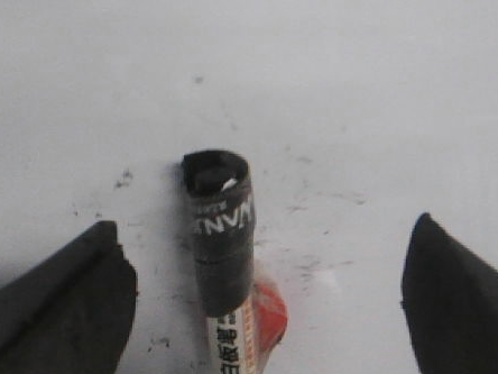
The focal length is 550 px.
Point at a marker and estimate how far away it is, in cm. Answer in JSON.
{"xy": [217, 175], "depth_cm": 16.0}
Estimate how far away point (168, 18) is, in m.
0.160
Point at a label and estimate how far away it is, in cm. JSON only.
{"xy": [231, 330], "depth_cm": 17.8}
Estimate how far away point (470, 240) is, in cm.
19.9
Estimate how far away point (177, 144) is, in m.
0.177
